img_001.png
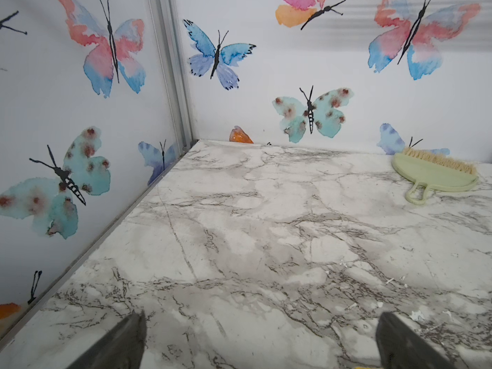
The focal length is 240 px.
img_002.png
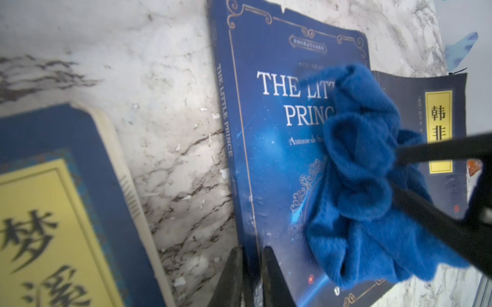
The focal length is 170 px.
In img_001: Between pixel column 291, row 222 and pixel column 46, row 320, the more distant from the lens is pixel column 291, row 222.
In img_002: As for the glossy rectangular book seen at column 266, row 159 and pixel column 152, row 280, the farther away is the glossy rectangular book seen at column 266, row 159.
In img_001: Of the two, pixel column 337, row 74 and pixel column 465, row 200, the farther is pixel column 337, row 74.
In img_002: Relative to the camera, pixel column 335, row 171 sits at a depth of one hundred seventeen millimetres.
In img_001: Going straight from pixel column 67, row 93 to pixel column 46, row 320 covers two hundred forty-five millimetres.
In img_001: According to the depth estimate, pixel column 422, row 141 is four hundred forty-nine millimetres from the camera.
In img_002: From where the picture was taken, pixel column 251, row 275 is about ninety-one millimetres away.
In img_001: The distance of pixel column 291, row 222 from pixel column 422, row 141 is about three hundred thirty-seven millimetres.
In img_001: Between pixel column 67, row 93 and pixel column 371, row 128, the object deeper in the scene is pixel column 371, row 128.
